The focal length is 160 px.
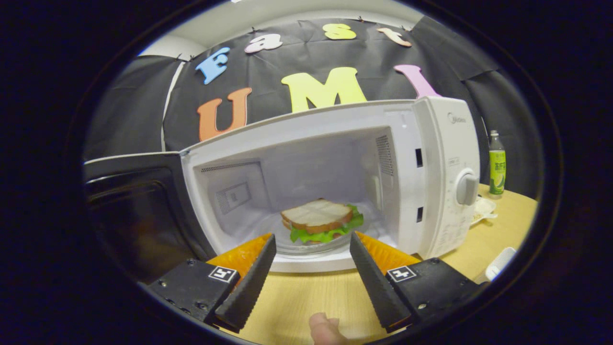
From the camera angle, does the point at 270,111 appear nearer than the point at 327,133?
No

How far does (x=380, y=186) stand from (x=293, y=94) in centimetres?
53.0

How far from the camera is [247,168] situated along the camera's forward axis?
0.370 meters

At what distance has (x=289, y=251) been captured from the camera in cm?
22.6

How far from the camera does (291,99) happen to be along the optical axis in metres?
0.546

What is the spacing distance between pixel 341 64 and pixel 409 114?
2.054 ft

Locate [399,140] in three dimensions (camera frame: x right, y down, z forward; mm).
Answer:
(103, -45, 147)

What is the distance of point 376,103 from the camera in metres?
0.141

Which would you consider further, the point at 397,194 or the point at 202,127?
the point at 202,127

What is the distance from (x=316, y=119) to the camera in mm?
151

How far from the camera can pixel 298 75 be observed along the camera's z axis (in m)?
0.539

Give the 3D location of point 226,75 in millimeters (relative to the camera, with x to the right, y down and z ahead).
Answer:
(-406, -564, 518)

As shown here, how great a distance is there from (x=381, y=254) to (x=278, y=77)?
0.747m

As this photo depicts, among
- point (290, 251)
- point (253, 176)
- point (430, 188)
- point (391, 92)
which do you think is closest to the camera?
point (430, 188)

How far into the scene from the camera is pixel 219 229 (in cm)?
20.6

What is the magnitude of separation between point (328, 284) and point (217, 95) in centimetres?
83.6

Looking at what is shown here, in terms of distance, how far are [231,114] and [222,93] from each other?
5.79 inches

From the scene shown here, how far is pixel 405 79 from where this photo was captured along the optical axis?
457 millimetres

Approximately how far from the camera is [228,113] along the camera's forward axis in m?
0.548

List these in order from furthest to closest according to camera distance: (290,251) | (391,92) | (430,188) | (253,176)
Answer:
(391,92), (253,176), (290,251), (430,188)

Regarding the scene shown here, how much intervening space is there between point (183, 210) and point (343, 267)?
252 millimetres

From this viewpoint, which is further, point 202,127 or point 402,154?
point 202,127

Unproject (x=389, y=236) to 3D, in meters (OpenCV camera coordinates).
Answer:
(0.129, 0.110, 0.203)
